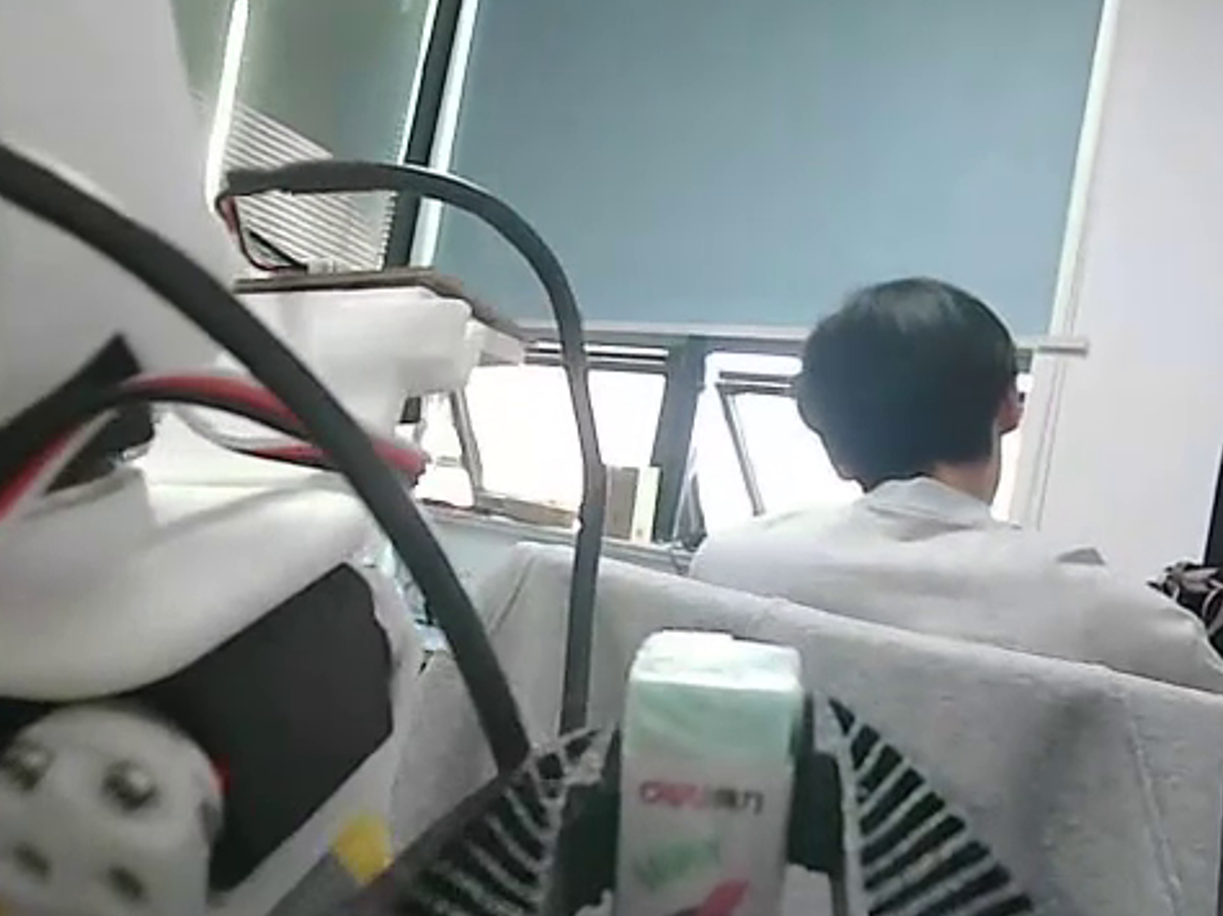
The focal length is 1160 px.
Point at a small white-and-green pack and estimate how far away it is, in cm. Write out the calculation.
Location: (705, 886)
Opposite edges: (615, 896), (779, 907)
Apparent size = sqrt((779 - 615)**2 + (907 - 896)**2) = 164 px
Actual size ~ 1.8 cm
Depth = focal length * actual size / apparent size = 1160 * 1.8 / 164 = 12.7 cm
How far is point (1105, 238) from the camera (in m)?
1.936
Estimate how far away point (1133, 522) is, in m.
1.839
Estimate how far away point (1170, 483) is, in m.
1.818
